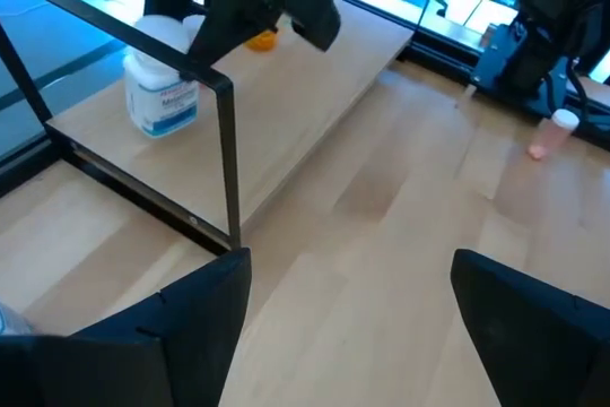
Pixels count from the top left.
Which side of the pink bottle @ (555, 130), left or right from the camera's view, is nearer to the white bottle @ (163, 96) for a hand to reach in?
left
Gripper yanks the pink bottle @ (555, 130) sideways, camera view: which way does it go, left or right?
left
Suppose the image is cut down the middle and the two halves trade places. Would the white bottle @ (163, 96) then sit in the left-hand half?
no
